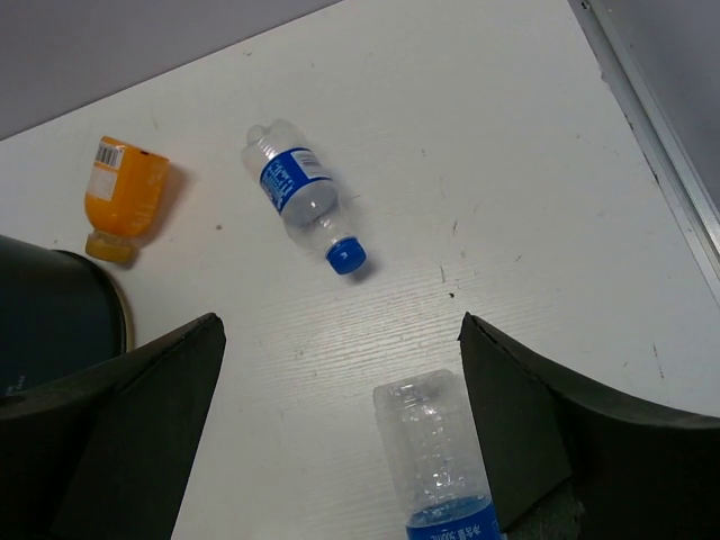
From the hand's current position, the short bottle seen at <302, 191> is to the left.
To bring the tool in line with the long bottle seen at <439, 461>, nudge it right.
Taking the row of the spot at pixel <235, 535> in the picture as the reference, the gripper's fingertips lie above it.
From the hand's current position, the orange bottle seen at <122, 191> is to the left.
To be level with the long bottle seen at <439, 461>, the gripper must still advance 23 mm.
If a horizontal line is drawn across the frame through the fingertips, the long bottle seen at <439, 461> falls below it.
